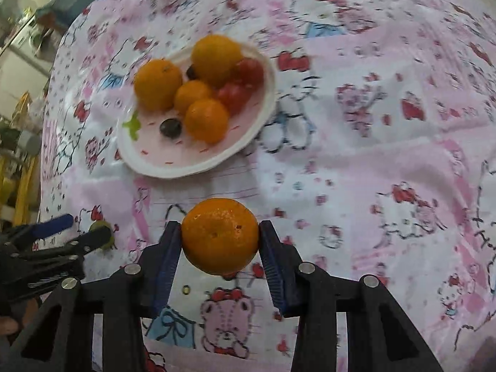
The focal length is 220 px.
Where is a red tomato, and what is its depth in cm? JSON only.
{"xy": [233, 94], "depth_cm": 21.2}
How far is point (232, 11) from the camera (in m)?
0.283
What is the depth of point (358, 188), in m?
0.157
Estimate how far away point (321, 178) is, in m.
0.172
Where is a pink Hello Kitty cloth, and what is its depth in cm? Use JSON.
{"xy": [381, 164], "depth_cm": 15.4}
